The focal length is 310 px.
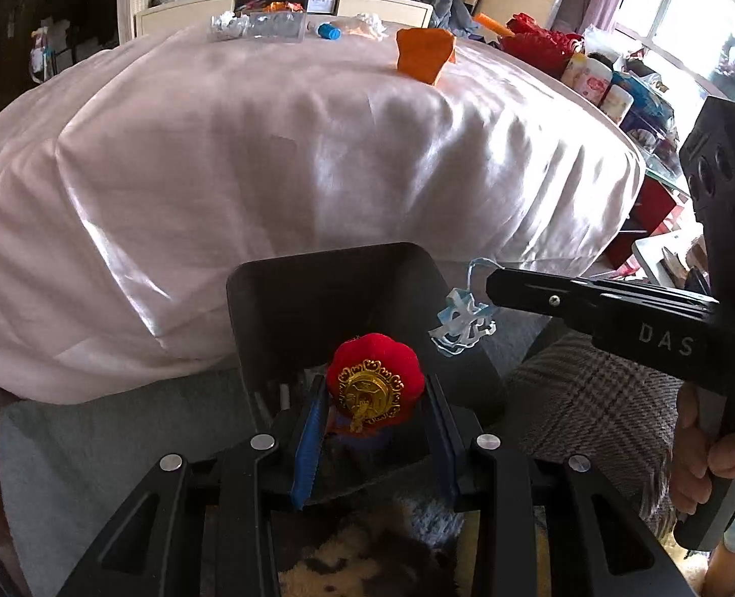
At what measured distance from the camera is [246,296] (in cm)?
25.6

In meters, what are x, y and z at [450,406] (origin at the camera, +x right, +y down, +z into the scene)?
(0.027, 0.034, 0.093)

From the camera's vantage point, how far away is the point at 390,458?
35.4 cm

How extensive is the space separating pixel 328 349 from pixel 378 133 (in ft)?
0.96

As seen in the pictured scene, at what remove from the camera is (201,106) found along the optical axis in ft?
0.41

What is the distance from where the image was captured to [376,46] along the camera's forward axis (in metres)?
0.24

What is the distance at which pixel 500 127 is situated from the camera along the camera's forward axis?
187 millimetres

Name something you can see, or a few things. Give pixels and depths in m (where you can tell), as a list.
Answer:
- dark grey trash bin (255, 303): 0.276 m
- blue cap (330, 32)
- grey carpet (73, 444)
- pale pink duvet (274, 172): 0.174 m
- crushed clear plastic bottle (259, 28)
- orange paper bag (423, 52): 0.162 m

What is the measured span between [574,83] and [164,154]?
2.159 feet

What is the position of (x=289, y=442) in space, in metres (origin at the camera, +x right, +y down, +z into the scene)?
(-0.022, 0.039, 0.078)

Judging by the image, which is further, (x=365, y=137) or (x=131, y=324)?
(x=131, y=324)

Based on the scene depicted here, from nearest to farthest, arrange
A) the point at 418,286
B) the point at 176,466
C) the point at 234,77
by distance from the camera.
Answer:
the point at 176,466, the point at 234,77, the point at 418,286

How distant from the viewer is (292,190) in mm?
192

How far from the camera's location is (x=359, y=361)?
0.11m

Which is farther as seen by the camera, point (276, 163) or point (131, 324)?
point (131, 324)

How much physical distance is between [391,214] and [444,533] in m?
0.42

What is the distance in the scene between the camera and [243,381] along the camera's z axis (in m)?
0.19

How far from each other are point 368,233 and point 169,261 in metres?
0.17
